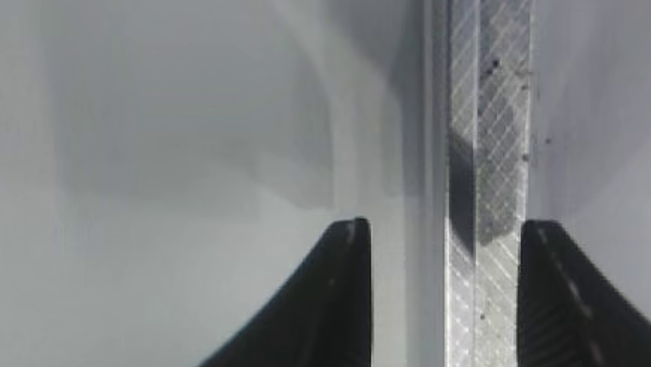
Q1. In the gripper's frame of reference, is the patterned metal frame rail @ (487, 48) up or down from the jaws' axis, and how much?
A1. up by 3.3 centimetres

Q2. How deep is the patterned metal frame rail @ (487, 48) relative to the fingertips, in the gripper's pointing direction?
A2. ~2.0 centimetres

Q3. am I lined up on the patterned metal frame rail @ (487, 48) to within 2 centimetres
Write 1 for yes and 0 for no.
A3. 0

